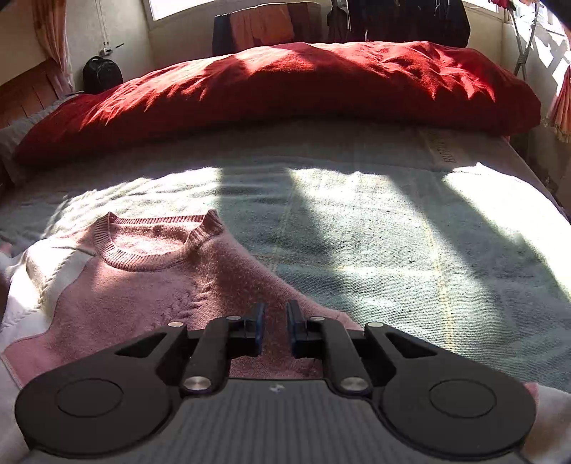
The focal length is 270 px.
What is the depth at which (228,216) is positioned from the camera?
0.304 metres

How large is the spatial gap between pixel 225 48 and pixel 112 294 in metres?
1.670

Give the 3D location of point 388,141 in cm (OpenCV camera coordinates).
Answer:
(18.7, -17.4, 39.6)

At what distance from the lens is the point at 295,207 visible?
0.298 metres

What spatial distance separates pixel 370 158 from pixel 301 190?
13.4cm

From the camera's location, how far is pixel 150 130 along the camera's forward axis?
0.529m

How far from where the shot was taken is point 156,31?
5.511 ft

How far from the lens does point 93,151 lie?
58.8cm

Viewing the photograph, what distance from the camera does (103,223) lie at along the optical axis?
1.086 feet

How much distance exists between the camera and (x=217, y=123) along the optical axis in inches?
19.77

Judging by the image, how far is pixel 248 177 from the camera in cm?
36.4

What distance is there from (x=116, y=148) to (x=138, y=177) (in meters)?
0.237

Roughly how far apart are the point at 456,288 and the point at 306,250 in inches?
5.91

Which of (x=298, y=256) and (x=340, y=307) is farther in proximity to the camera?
(x=298, y=256)

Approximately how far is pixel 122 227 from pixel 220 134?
28.2cm

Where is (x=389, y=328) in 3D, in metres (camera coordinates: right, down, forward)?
(0.040, 0.030, 0.086)

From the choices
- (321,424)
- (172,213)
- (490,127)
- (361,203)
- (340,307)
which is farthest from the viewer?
(490,127)

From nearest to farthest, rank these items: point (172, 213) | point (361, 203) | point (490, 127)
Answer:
1. point (361, 203)
2. point (172, 213)
3. point (490, 127)

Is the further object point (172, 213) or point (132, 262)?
point (172, 213)

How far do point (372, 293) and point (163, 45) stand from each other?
2.687 meters

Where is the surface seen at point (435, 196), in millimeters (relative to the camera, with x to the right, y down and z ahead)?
(200, -61, 290)

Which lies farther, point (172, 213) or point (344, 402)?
point (172, 213)

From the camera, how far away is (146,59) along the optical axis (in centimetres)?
178.0
